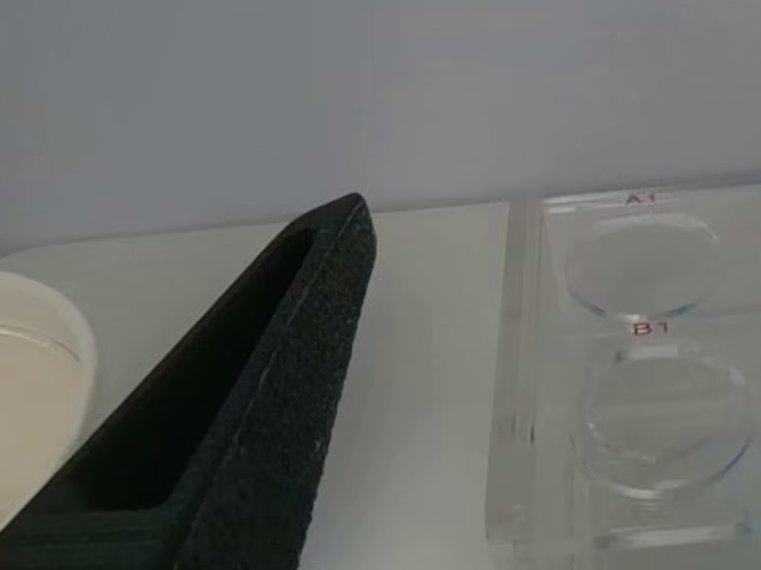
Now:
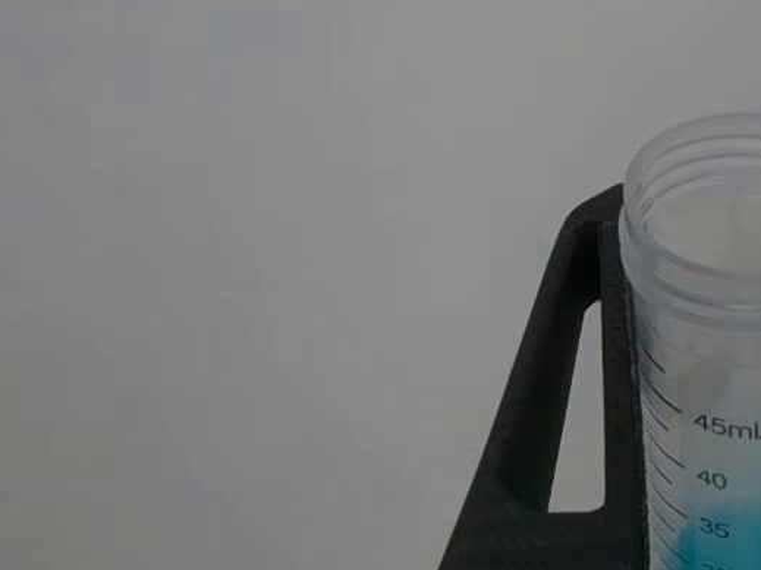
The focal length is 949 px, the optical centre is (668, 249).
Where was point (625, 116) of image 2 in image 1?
out of view
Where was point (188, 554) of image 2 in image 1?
out of view
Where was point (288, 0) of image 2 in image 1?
out of view
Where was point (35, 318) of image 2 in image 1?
out of view
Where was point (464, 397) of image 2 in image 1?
out of view
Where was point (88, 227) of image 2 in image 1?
out of view
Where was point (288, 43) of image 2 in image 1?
out of view
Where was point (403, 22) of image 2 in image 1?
out of view
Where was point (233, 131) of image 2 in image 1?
out of view
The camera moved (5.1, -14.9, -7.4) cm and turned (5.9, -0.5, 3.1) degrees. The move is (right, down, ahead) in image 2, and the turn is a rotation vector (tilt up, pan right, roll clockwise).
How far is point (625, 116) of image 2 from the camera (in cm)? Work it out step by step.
Same point in image 1: out of view, so can't triangulate
Estimated depth ≈ 26.0 cm
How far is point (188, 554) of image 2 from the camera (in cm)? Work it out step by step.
Same point in image 1: out of view, so can't triangulate
Estimated depth ≈ 34.2 cm
